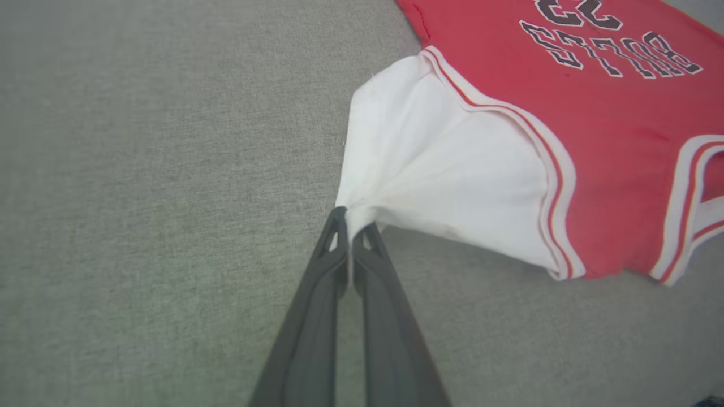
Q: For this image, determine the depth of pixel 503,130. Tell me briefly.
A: About 144 mm from the camera.
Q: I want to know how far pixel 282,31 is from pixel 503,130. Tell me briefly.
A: About 170 mm.
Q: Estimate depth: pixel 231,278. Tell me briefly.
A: 126 mm or so.
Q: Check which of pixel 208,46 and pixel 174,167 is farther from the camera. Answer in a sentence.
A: Pixel 208,46 is deeper.
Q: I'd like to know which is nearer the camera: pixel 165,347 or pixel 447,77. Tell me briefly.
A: Pixel 165,347, it seems.
